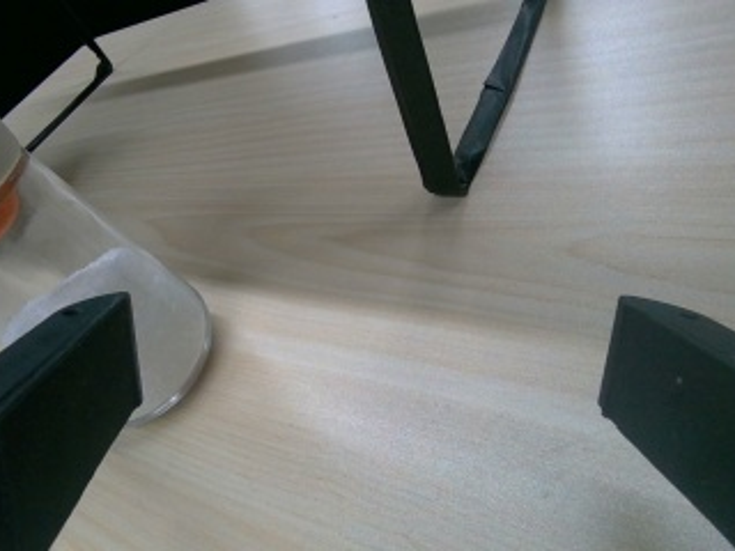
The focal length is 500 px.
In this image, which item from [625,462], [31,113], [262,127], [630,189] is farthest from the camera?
[31,113]

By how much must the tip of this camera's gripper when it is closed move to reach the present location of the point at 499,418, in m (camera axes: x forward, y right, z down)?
(0.037, 0.040, 0.035)

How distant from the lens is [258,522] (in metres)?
0.152

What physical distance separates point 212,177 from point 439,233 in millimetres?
159

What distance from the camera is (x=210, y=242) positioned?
254 millimetres

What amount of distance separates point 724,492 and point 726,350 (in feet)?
0.065

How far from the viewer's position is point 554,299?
168 mm

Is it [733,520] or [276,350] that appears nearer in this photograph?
[733,520]

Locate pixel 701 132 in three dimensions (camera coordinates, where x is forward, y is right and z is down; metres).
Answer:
(0.191, 0.120, -0.052)

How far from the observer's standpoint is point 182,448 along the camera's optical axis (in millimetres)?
179

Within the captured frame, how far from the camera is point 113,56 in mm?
558

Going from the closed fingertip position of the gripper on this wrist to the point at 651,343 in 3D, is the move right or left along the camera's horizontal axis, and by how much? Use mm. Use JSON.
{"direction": "right", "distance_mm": 47}

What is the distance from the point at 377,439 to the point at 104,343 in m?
0.101

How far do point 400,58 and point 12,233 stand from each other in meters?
0.128

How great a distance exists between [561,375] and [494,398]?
2.0 cm

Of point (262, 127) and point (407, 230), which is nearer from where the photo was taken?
point (407, 230)

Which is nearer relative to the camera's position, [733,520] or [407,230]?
[733,520]

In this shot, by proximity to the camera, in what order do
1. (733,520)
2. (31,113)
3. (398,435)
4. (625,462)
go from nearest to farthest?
1. (733,520)
2. (625,462)
3. (398,435)
4. (31,113)

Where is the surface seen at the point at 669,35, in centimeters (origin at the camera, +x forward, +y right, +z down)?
(23.2, 13.3, -10.6)

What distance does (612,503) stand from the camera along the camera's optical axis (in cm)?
12.8

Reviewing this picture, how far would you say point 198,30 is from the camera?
493 mm

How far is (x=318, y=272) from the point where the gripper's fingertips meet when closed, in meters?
0.102

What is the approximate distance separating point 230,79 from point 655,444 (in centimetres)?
37.9

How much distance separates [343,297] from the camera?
0.199 metres

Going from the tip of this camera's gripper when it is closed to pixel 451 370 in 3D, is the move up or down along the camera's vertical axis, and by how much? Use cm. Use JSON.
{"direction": "down", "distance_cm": 2.4}

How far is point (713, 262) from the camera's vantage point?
159 mm

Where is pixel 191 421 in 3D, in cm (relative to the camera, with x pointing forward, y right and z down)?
(18.6, -6.7, 5.6)
